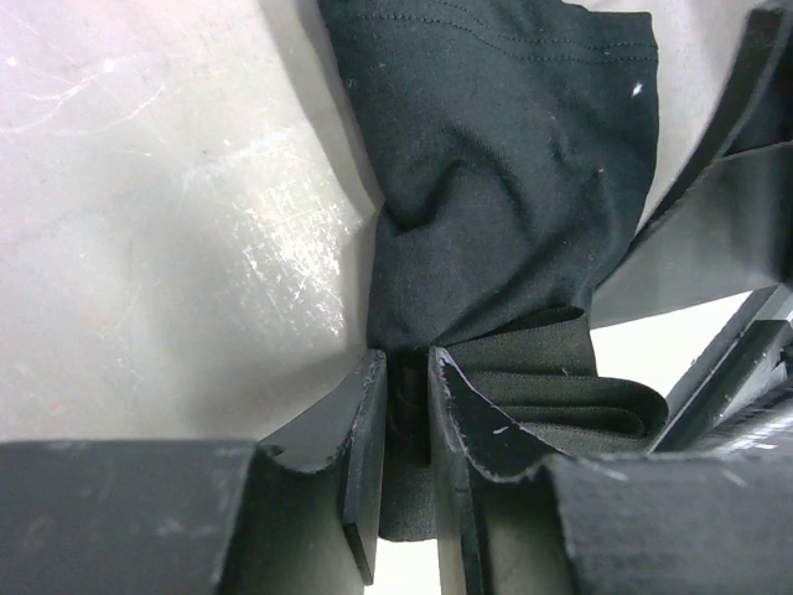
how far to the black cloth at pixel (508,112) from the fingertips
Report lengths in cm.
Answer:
8.2 centimeters.
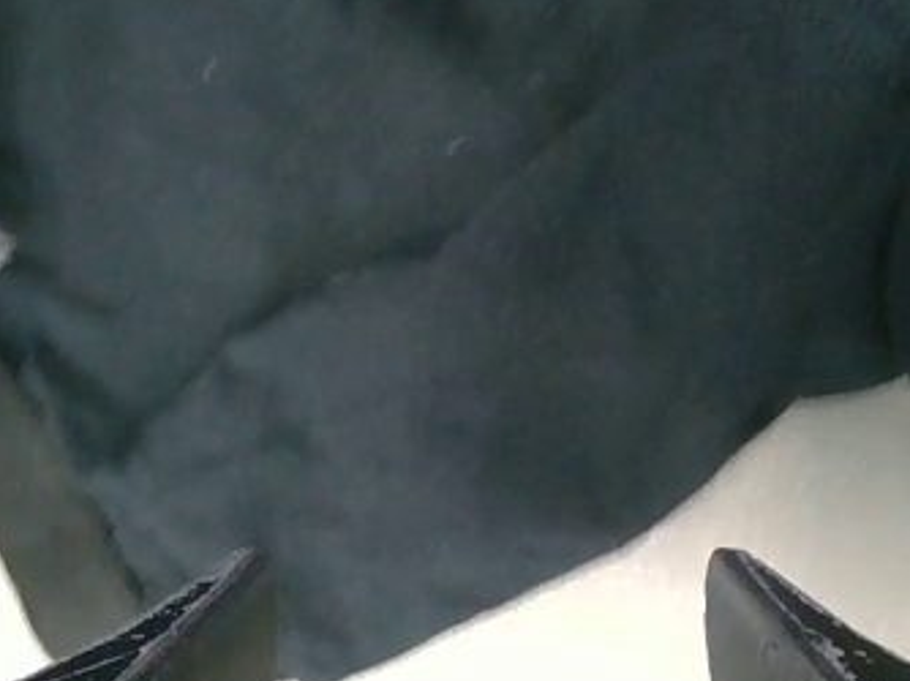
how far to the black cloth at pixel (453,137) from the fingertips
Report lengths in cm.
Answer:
6.9 centimeters.
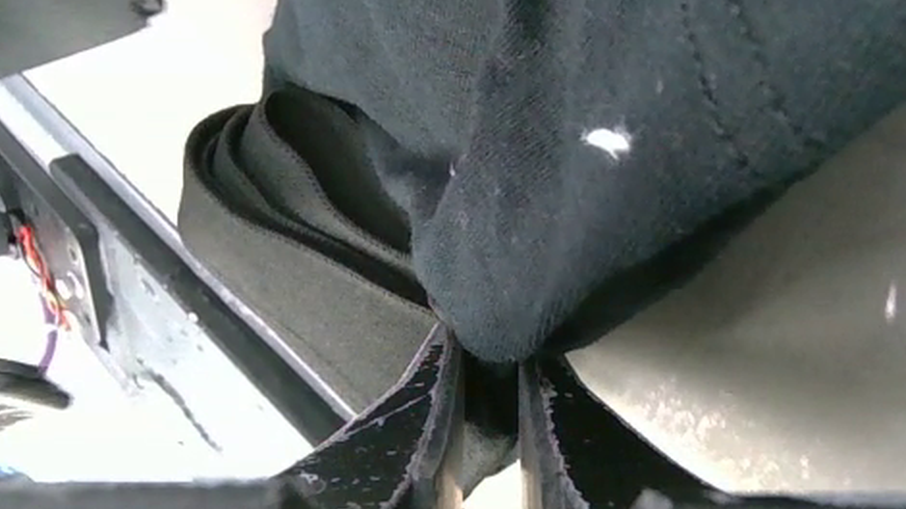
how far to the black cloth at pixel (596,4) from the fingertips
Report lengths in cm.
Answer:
7.5 centimeters.
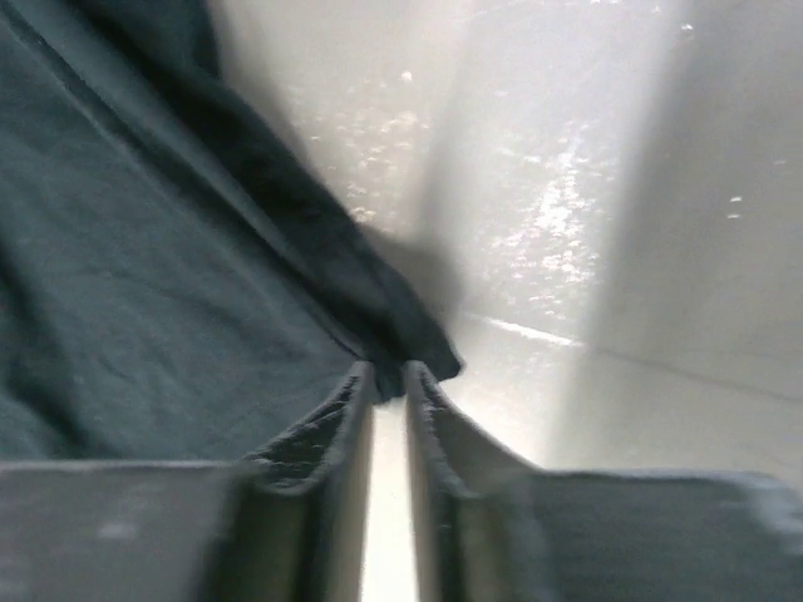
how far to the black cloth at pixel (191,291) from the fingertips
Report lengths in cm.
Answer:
7.6 centimeters.
